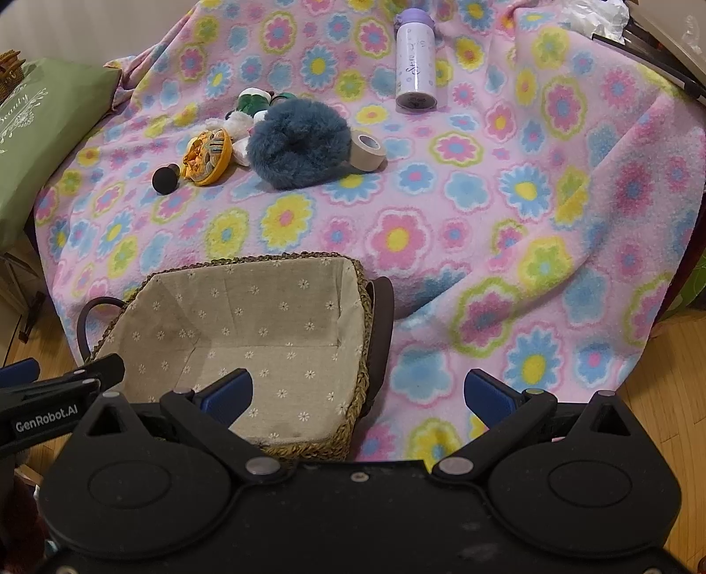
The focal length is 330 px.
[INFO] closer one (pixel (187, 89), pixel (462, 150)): Pixel (462, 150)
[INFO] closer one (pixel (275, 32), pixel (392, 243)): Pixel (392, 243)
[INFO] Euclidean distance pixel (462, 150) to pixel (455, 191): 8.4 cm
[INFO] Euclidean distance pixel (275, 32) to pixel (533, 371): 61.7 cm
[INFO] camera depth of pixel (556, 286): 25.8 cm
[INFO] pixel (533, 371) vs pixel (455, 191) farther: Pixel (455, 191)
